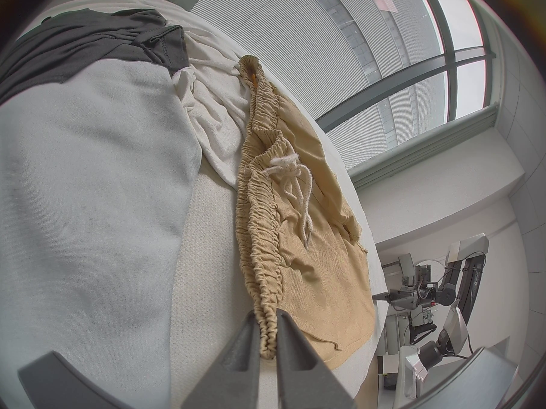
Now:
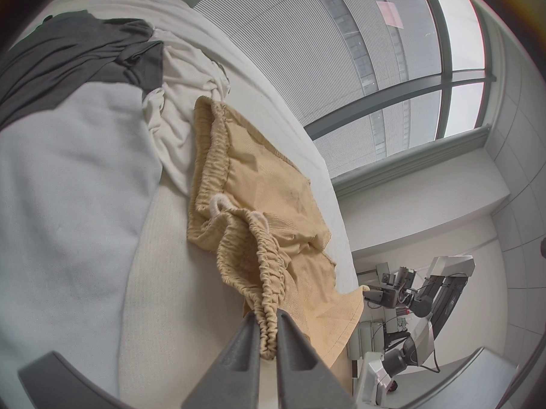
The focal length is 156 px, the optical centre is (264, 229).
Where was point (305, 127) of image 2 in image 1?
[316, 120]
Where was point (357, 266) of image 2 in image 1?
[382, 258]
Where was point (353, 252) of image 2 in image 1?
[376, 244]
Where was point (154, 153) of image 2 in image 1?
[192, 133]
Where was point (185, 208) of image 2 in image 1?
[231, 201]
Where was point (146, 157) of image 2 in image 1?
[183, 137]
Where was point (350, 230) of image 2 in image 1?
[370, 222]
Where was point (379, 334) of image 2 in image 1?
[406, 327]
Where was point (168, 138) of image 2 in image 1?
[204, 119]
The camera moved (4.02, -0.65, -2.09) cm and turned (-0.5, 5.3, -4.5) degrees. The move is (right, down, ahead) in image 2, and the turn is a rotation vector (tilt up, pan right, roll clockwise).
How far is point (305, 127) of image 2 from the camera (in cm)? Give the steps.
Same point in image 1: (316, 120)
Lens distortion: too large to triangulate
Depth ≈ 130.1 cm
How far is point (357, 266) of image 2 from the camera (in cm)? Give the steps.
Same point in image 1: (382, 258)
Lens distortion: too large to triangulate
Depth ≈ 217.1 cm
